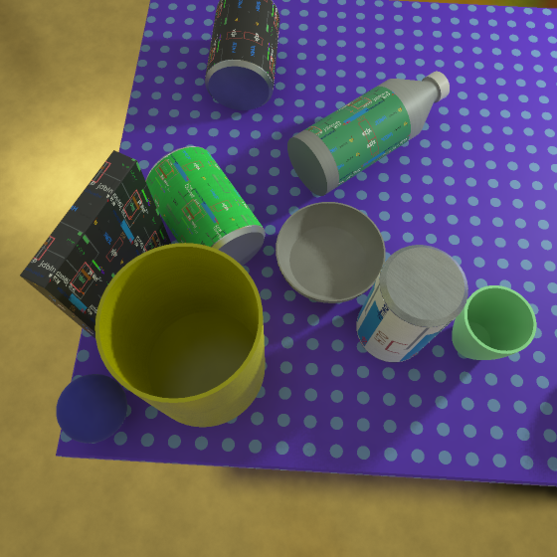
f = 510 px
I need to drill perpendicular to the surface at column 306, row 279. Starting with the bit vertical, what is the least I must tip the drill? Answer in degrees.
0°
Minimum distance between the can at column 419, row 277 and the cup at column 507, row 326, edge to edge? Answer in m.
0.015 m
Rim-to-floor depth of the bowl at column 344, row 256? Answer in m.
0.025 m
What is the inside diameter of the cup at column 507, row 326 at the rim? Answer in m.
0.055 m
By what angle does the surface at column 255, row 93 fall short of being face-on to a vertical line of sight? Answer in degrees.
90°
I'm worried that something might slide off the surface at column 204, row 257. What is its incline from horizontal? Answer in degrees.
90°
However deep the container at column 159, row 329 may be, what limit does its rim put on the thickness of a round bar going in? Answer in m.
0.105 m
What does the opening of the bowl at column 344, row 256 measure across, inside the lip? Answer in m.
0.101 m
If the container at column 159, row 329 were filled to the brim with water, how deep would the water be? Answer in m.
0.144 m
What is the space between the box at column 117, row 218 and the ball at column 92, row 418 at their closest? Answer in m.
0.031 m
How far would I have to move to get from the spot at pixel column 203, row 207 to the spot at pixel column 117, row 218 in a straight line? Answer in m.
0.089 m
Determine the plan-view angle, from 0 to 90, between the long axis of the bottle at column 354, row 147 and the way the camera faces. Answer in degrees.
52°
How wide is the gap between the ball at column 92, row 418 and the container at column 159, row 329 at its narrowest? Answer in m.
0.016 m
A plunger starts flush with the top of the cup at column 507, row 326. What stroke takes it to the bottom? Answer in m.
0.064 m
